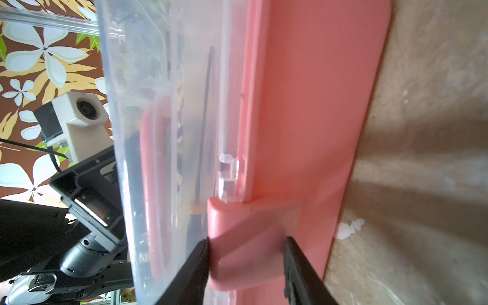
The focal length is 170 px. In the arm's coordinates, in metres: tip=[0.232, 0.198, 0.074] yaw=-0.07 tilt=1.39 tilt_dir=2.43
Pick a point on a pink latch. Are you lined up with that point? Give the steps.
Pink latch: pixel (251, 227)
Spot straight below the gripper: (315, 244)
Gap right in the image ≈ 0.015 m (measured in the arm's xy plane; from this camera angle, the point appears left of the landing spot)
Gap up in the image ≈ 0.015 m
Image right, in the arm's axes = (cos(yaw), sin(yaw)) = (cos(-0.07), sin(-0.07)) = (0.998, -0.070)
Image up, in the arm's axes = (-sin(yaw), cos(yaw)) = (0.070, 0.998)
Move = gap right × image right + gap up × image up = 0.015 × (0.998, -0.070) + 0.015 × (0.070, 0.998) = (0.016, 0.014) m
New position = tip + move = (0.232, 0.198) + (0.016, 0.014) = (0.248, 0.212) m
Distance to move = √(0.016² + 0.014²) = 0.021 m
Lined up (within 0.02 m)? 0.021 ≥ 0.02, so no
